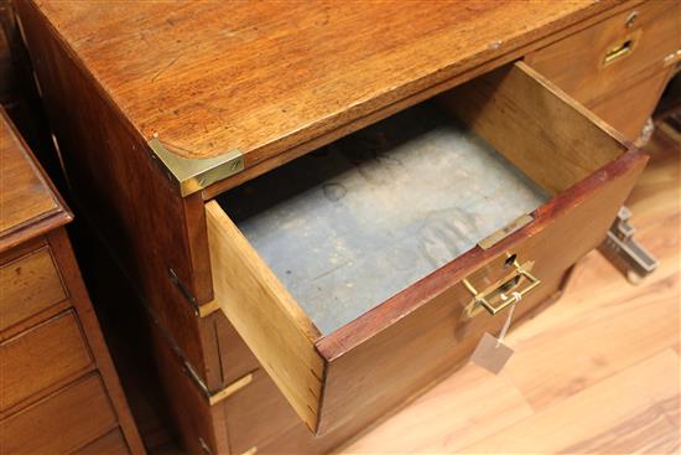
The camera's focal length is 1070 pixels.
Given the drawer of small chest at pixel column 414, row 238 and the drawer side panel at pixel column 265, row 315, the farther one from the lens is the drawer of small chest.
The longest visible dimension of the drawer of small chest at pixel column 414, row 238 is 47 centimeters.
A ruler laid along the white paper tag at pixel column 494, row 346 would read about 9 centimeters.
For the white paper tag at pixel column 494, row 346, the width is 4 centimeters.
